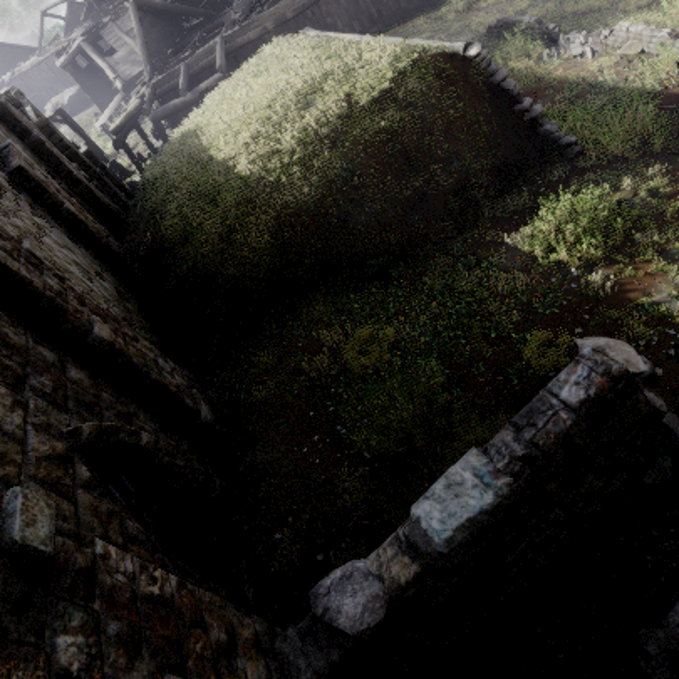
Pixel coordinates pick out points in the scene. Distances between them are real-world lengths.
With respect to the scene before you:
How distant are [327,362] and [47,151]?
10546 millimetres

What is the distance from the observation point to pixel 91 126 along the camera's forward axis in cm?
4270

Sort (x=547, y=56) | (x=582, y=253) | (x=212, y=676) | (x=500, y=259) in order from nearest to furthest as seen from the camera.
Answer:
(x=212, y=676), (x=582, y=253), (x=500, y=259), (x=547, y=56)

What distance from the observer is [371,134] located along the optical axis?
31.8ft

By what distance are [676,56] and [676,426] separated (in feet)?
33.6

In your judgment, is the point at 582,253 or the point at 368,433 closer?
the point at 368,433

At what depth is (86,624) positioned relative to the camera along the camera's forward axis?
117 inches

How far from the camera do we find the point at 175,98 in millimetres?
26647

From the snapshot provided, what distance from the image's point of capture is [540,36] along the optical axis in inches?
605

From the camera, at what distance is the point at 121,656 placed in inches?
120

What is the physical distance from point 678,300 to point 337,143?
6279 mm

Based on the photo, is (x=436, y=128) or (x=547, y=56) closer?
(x=436, y=128)

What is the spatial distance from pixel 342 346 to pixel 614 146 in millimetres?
6684

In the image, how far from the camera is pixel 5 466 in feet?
12.6

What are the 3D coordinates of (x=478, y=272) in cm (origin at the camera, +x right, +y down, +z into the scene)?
(236, -117, 892)

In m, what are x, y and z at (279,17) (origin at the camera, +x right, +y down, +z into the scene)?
(-2.87, -15.38, 23.71)

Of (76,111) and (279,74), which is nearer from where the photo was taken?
(279,74)

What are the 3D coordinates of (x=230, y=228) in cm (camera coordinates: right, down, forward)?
(-209, -219, 1023)

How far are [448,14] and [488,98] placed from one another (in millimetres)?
15174

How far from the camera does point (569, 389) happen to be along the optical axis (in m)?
4.50

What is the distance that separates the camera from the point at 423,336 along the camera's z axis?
841 cm

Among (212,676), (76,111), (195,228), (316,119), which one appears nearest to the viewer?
(212,676)

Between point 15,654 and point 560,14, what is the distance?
21455 millimetres
